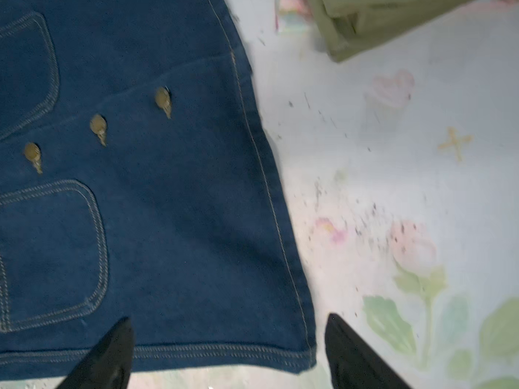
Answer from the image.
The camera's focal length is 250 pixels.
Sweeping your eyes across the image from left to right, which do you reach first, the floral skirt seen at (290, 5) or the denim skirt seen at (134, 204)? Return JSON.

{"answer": "the denim skirt"}

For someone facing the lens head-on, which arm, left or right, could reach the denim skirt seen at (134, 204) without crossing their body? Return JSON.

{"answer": "right"}

